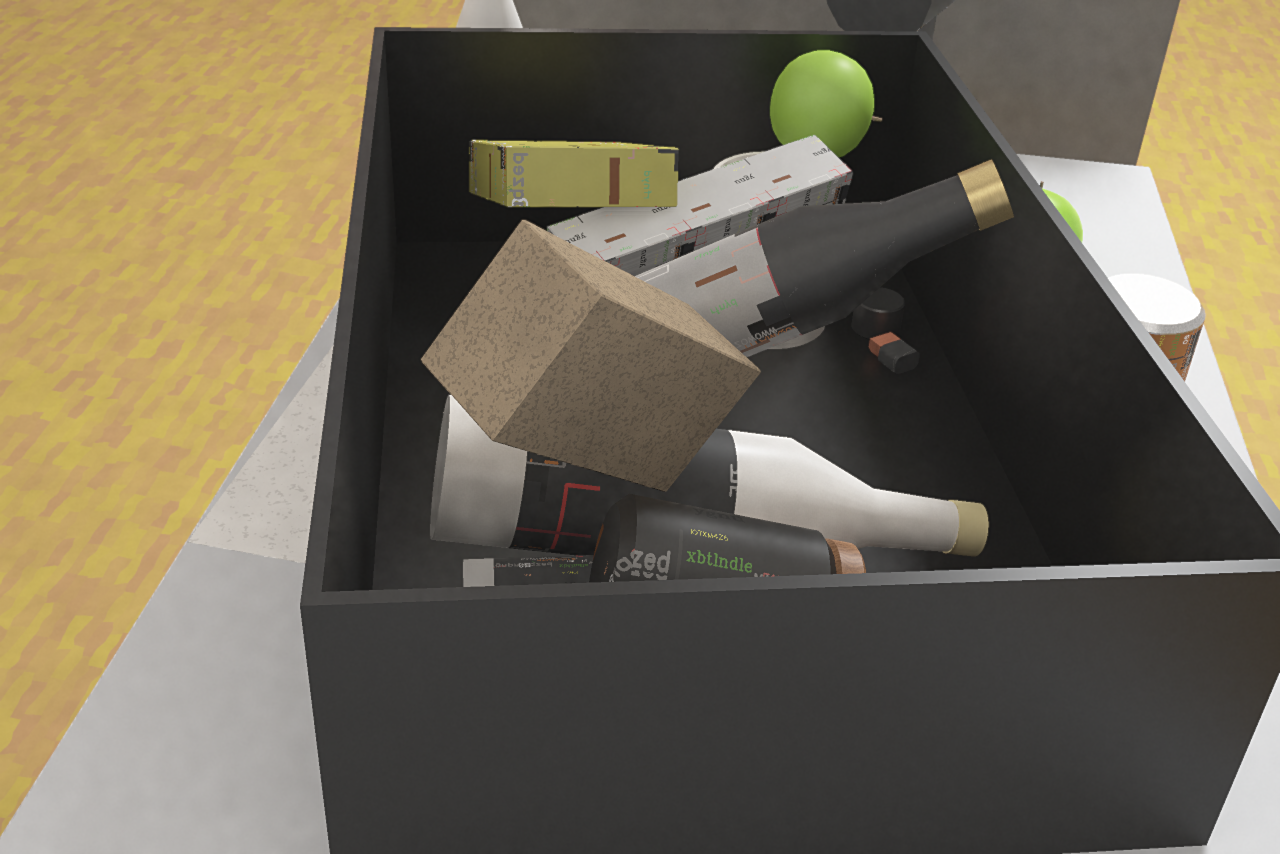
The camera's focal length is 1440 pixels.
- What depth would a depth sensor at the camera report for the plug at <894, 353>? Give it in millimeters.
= 981
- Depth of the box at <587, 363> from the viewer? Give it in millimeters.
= 589
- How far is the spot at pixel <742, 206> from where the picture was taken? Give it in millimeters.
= 881
